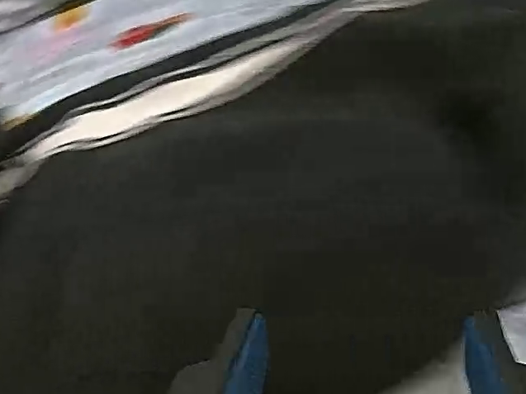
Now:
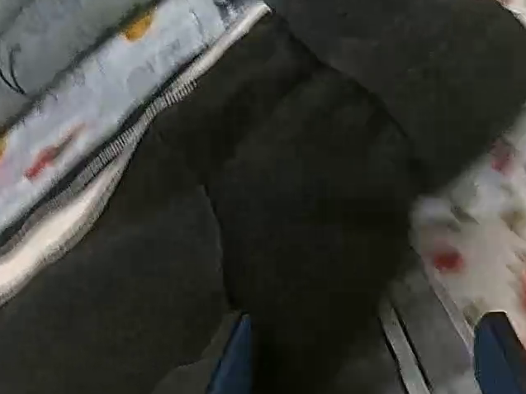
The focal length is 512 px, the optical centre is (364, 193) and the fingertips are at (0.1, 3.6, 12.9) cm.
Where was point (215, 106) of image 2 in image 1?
[423, 25]
